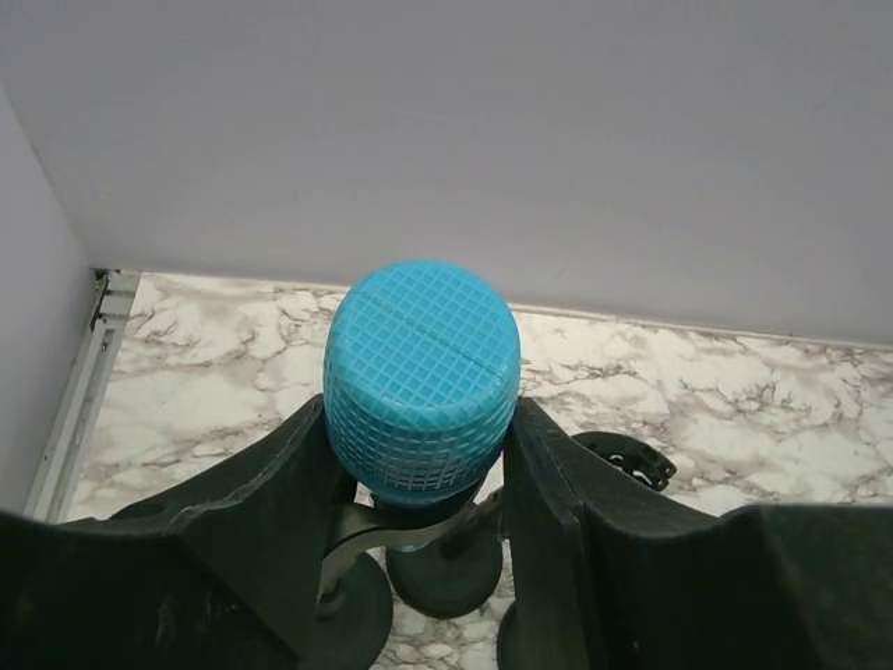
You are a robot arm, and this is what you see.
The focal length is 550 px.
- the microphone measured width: 4 cm
